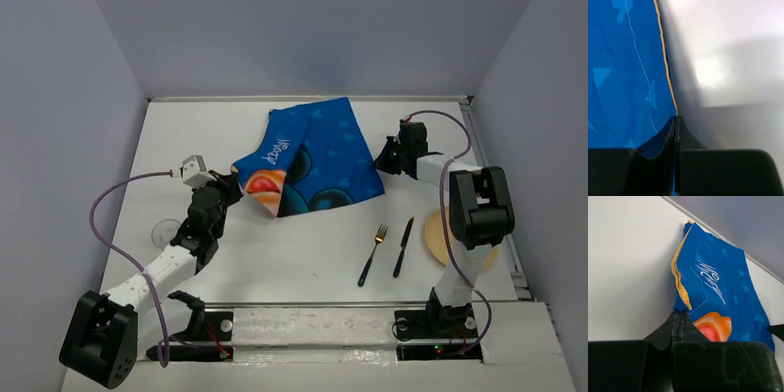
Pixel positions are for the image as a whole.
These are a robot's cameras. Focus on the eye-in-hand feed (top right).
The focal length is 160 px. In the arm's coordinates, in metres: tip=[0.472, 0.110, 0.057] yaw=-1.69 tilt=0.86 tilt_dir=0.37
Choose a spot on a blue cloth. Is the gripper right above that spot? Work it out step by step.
Blue cloth: at (612, 73)
Going straight down, the gripper lands at: (688, 114)
Gap right in the picture ≈ -0.101 m
Gap up in the picture ≈ 0.044 m
Picture right, in the arm's axes = (cos(yaw), sin(yaw)) = (cos(-1.69), sin(-1.69)) = (-0.119, -0.993)
Picture up, in the arm's axes = (-sin(yaw), cos(yaw)) = (0.993, -0.119)
Move = gap right * picture right + gap up * picture up = -0.101 * (-0.119, -0.993) + 0.044 * (0.993, -0.119) = (0.056, 0.095) m
Target = tip + move = (0.472, 0.110) + (0.056, 0.095) = (0.528, 0.205) m
Length of the move = sqrt(0.056^2 + 0.095^2) = 0.110 m
Lined up (within 0.02 m)? 0.110 >= 0.02, so no
